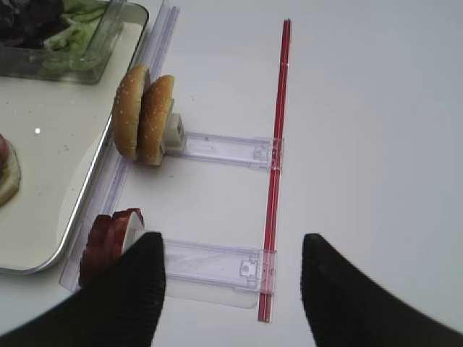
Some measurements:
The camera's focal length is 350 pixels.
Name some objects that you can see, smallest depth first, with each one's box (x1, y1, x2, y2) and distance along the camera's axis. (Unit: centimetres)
- red strip: [258, 20, 291, 322], 30.9 cm
- sesame burger bun: [112, 64, 151, 160], 30.9 cm
- clear plastic dispenser rack: [59, 0, 283, 308], 32.2 cm
- sandwich: [112, 64, 184, 166], 32.3 cm
- sesame burger bun: [138, 75, 174, 166], 32.4 cm
- green lettuce: [0, 163, 10, 184], 35.4 cm
- sandwich: [0, 134, 21, 206], 35.7 cm
- white plastic pusher block: [161, 99, 185, 153], 36.2 cm
- white metal tray: [0, 4, 148, 273], 40.0 cm
- clear plastic container: [0, 0, 127, 84], 41.4 cm
- green lettuce: [41, 0, 107, 74], 46.3 cm

